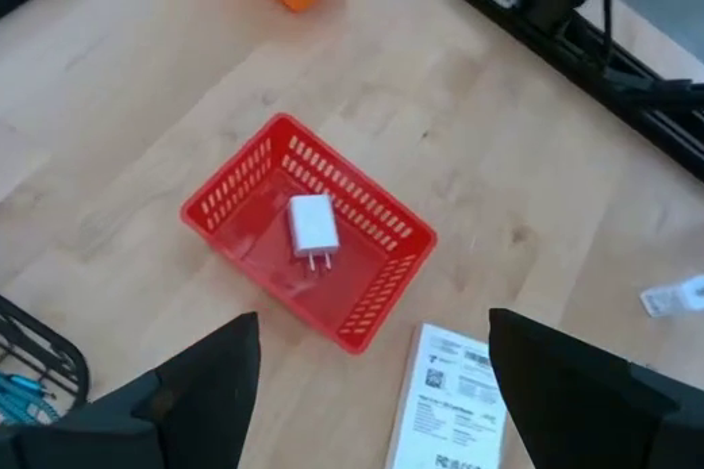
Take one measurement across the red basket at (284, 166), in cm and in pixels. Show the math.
Actual size ≈ 15.1 cm
Edge pixels: (229, 162), (397, 298)
Size in the image = √((397 - 229)² + (298 - 162)²) = 216 px
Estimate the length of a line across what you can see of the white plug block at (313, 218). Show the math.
Actual size ≈ 4.8 cm
Edge pixels: (311, 194), (316, 255)
Size in the image = √((316 - 311)² + (255 - 194)²) = 61 px
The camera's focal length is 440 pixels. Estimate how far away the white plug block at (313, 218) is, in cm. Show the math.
Depth = focal length · actual size / size in the image = 440 · 4.8 / 61 = 34.6 cm
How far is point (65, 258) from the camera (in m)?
0.310
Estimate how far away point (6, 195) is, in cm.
31.2
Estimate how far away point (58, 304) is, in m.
0.300
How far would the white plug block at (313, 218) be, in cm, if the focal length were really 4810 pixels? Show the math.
Depth = focal length · actual size / size in the image = 4810 · 4.8 / 61 = 378.5 cm
